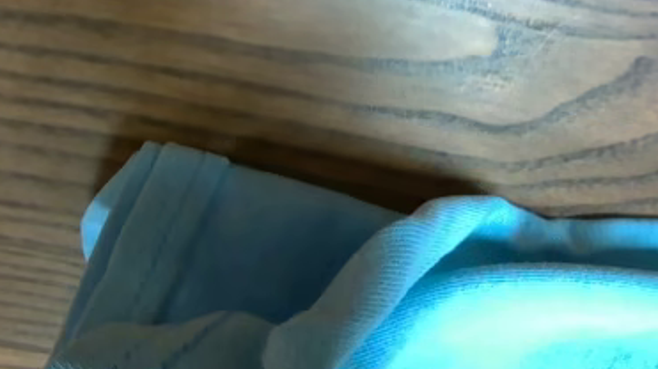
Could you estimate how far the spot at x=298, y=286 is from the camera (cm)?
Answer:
Estimated at 14.7cm.
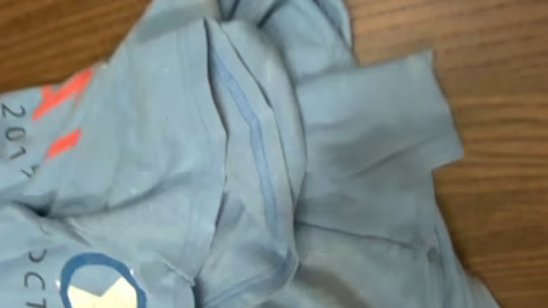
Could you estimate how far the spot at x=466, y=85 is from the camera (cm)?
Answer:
Estimated at 28.3cm.
